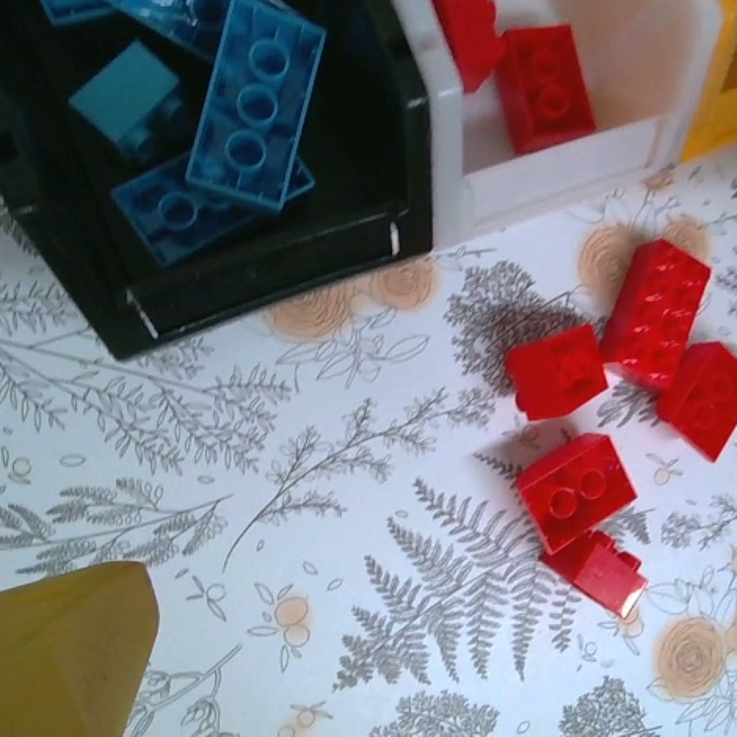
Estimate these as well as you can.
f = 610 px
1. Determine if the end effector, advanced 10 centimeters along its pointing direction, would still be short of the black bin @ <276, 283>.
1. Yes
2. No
1
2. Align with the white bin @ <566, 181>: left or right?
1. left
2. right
2
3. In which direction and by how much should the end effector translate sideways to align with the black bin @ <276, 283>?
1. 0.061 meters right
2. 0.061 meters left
2
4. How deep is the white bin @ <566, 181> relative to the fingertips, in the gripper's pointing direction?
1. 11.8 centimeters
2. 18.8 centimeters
2
